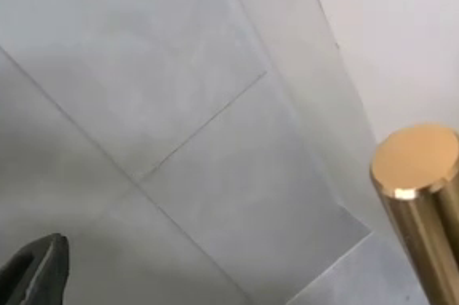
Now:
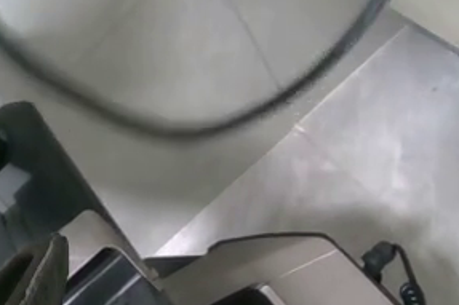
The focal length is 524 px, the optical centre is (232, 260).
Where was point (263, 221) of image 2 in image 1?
out of view
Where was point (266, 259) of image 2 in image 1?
out of view
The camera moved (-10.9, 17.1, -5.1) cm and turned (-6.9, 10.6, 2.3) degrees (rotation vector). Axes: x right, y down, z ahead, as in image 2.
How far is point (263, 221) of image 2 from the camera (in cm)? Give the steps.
Same point in image 1: out of view, so can't triangulate
Estimated depth ≈ 93.6 cm
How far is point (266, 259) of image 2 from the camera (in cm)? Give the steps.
Same point in image 1: out of view, so can't triangulate
Estimated depth ≈ 74.4 cm
